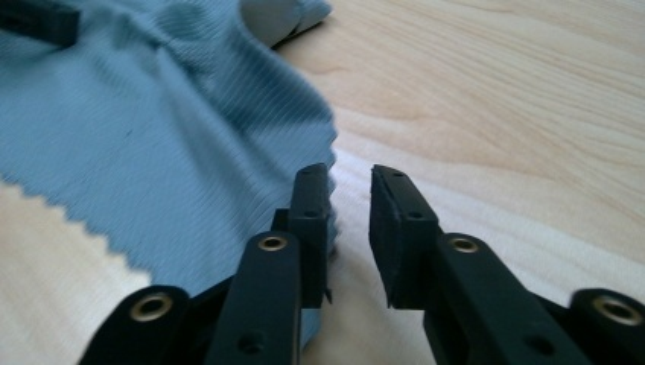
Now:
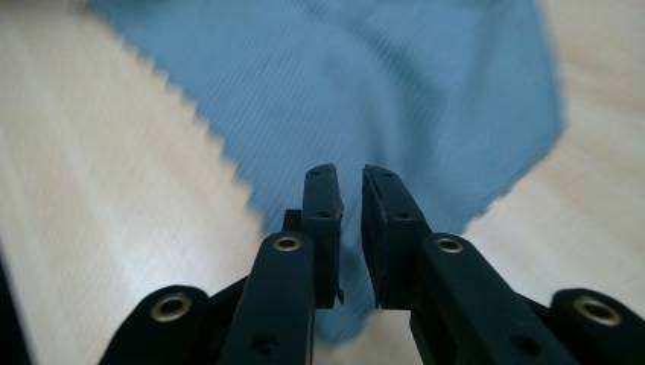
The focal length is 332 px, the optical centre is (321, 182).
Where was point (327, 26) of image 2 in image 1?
[130, 121]
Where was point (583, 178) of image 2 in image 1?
hidden
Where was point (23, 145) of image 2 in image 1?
out of view
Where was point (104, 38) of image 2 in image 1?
out of view
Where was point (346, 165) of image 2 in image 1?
hidden
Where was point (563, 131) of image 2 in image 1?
hidden
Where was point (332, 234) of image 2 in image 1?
on the gripper
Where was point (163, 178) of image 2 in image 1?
out of view
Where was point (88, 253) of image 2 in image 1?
out of view
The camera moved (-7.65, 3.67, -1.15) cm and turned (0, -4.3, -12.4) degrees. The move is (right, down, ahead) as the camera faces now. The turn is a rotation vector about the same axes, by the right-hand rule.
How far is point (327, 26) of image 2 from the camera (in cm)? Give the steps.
Match in image 1: (130, 121)
Lens distortion: small
Corrected for the turn = (130, 121) rotated by (0, 4.3, 12.4) degrees = (178, 88)
Shift in x = 178 − 327 = -149 px
Pixels from centre = 178 − 321 = -143 px
Depth = (focal length × move right − pixels from centre × move ahead) / shift = (332 × (-7.65) − (-143) × (-1.15)) / (-149) = (-2539.8 − 164.45) / (-149) = -2704.25 / (-149) = 18.1 cm
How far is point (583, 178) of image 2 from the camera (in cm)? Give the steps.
Match in image 1: hidden, so can't triangulate
Estimated depth ≈ 13.6 cm
